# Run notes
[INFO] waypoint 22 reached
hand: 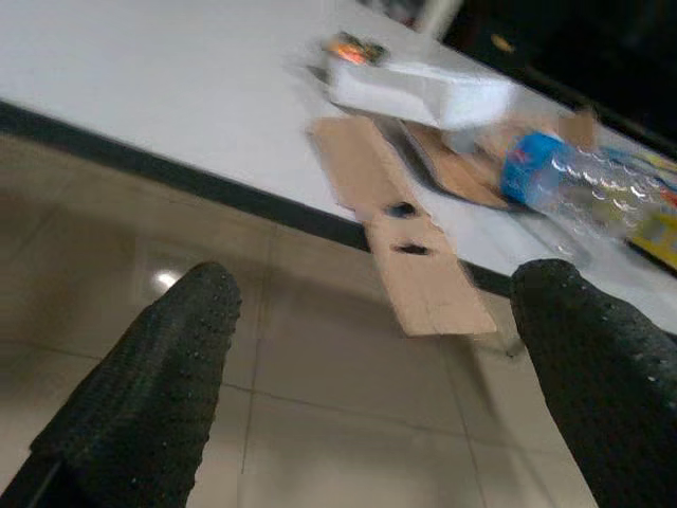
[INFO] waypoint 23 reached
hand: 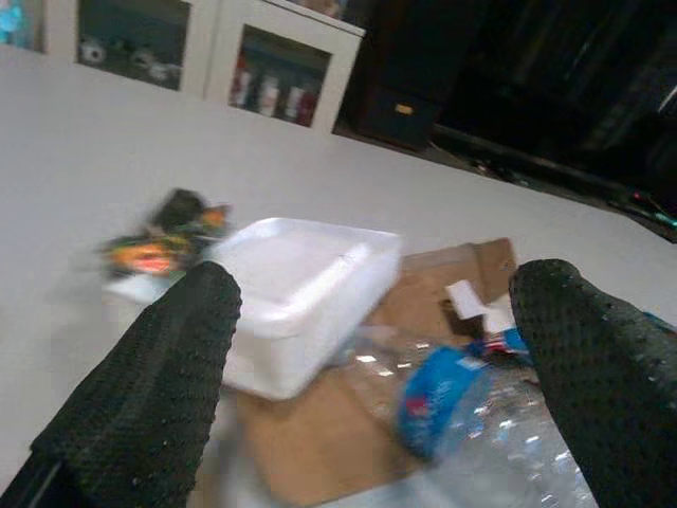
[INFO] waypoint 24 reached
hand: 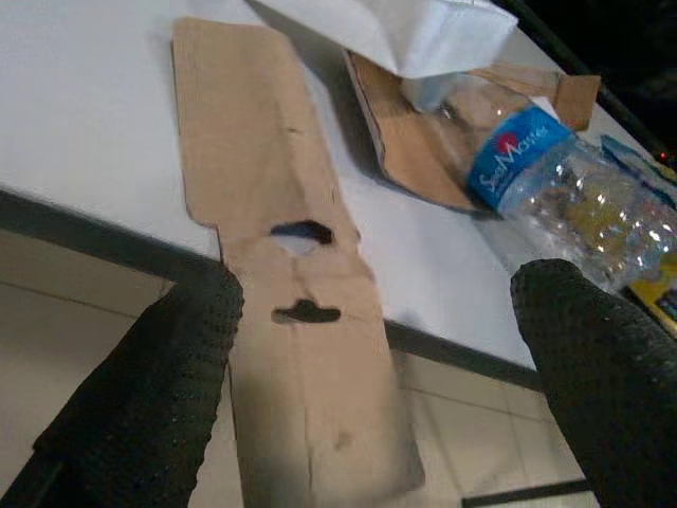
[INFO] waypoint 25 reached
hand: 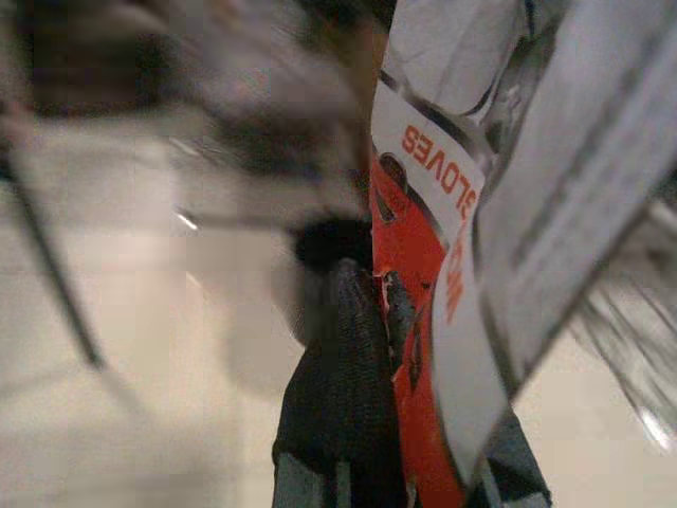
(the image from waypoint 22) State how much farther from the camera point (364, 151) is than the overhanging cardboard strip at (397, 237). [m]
It's 0.034 meters farther away.
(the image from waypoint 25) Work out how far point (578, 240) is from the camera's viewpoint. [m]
Approximately 0.054 meters.
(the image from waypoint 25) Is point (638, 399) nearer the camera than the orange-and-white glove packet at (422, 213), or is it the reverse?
Looks like the orange-and-white glove packet at (422, 213).
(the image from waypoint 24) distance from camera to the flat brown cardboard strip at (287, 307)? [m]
It's 0.116 meters away.
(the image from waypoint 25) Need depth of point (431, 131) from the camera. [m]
Around 0.081 meters.
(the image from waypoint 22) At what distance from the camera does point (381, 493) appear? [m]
Around 0.816 meters.
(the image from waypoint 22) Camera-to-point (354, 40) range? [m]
About 0.355 meters.
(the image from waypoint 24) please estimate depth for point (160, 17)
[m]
Its depth is about 0.142 meters.
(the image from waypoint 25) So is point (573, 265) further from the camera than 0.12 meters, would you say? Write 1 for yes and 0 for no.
0
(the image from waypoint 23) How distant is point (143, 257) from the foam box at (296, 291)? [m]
They're about 0.088 meters apart.
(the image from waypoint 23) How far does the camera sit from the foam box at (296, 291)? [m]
Its depth is about 0.199 meters.
